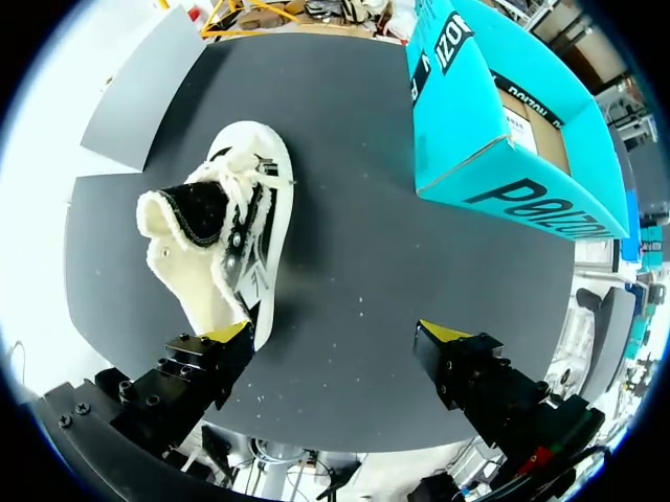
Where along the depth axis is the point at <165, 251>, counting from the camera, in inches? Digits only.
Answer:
5.7
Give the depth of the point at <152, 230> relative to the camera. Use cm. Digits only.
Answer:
12.4
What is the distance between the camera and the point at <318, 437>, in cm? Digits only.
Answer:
23.6
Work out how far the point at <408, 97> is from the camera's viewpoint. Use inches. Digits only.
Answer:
9.5
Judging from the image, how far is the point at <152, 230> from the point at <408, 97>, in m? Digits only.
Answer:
0.330
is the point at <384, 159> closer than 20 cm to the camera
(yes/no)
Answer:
No
